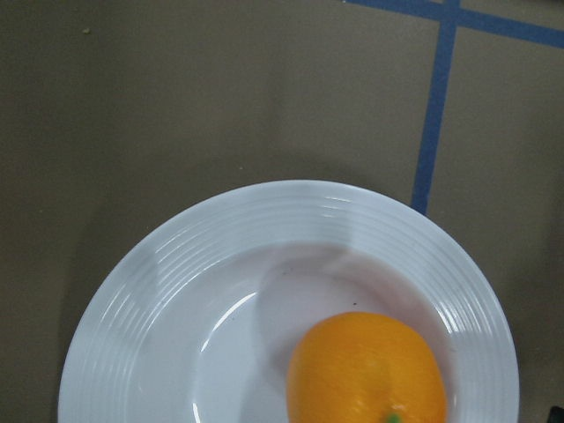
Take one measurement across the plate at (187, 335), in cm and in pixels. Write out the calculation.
True size ≈ 19.2 cm
Edges: (91, 301), (497, 301)
Apparent size = 497 - 91 = 406 px
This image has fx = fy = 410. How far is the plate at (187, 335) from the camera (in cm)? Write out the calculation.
Distance = focal length * true size / apparent size = 410 * 19.2 / 406 = 19.4 cm
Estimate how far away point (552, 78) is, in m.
0.235
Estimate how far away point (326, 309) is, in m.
0.218
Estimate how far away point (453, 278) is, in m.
0.200
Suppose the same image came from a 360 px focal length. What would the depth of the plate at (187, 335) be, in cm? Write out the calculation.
Distance = focal length * true size / apparent size = 360 * 19.2 / 406 = 17.0 cm
